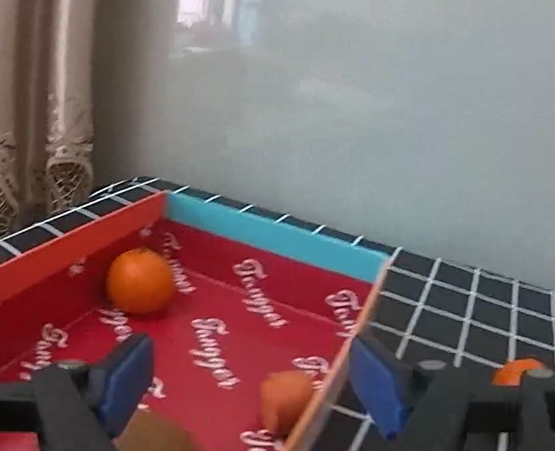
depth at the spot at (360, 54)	46.1 cm.
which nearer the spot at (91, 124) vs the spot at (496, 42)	The spot at (496, 42).
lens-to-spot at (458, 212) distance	46.5 cm.
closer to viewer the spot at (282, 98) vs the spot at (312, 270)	The spot at (312, 270).
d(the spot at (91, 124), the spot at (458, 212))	42.7 cm.
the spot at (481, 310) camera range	36.9 cm.
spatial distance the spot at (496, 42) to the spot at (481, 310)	24.1 cm.
